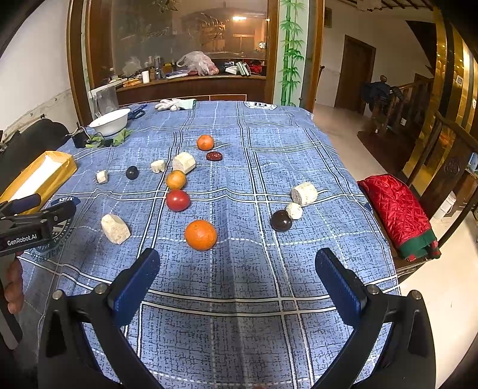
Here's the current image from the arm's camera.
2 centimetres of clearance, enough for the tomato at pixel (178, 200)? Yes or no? No.
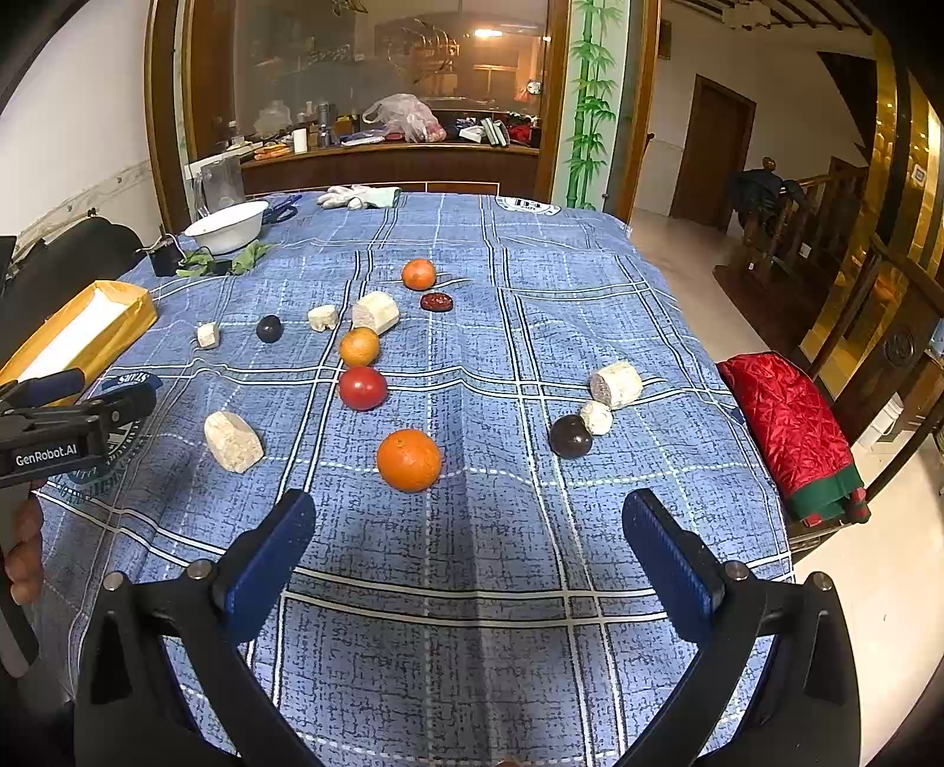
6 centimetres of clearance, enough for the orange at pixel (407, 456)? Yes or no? Yes.
